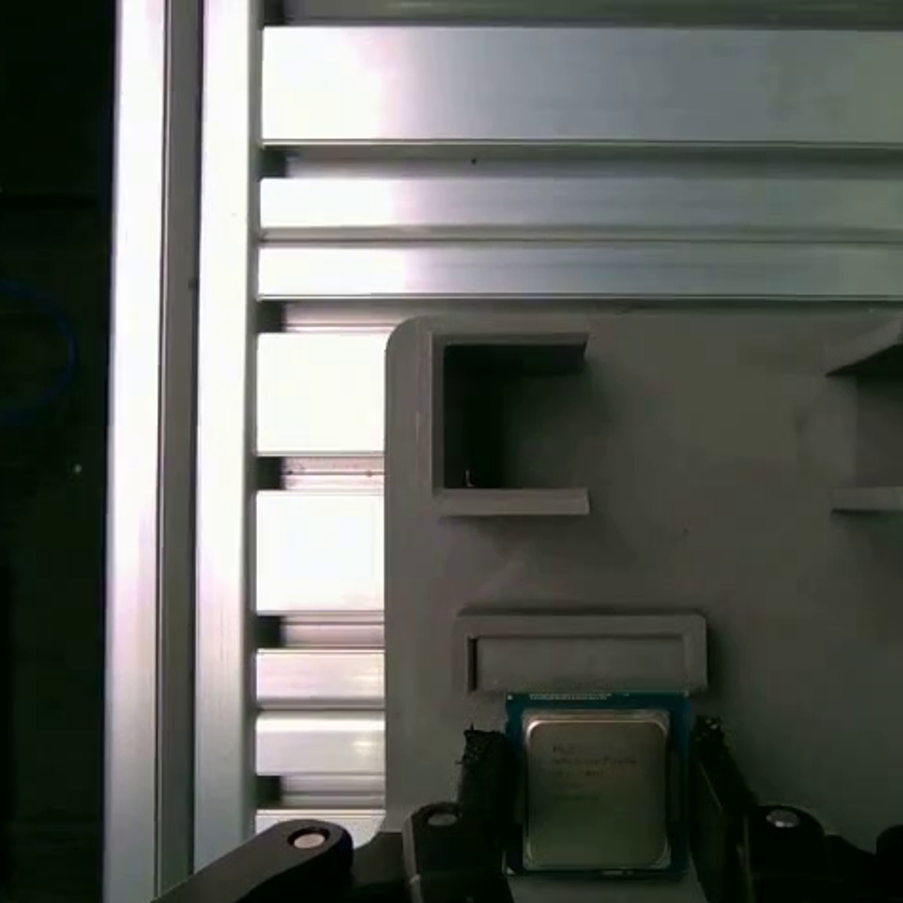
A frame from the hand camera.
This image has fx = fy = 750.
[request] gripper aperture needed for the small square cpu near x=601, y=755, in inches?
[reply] 1.2 in, roughly.
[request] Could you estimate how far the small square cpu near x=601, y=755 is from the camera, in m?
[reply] I'd say 0.146 m.
